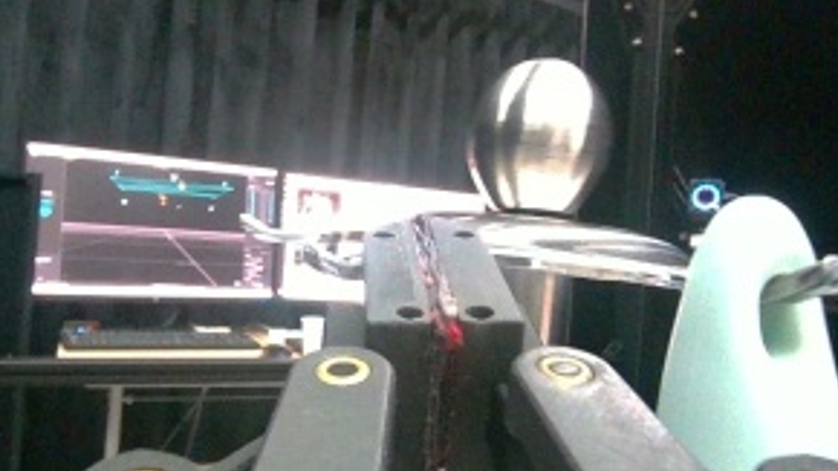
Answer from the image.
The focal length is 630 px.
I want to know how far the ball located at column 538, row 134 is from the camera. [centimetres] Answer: 13.7 centimetres.
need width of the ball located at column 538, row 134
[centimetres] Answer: 2.9 centimetres.
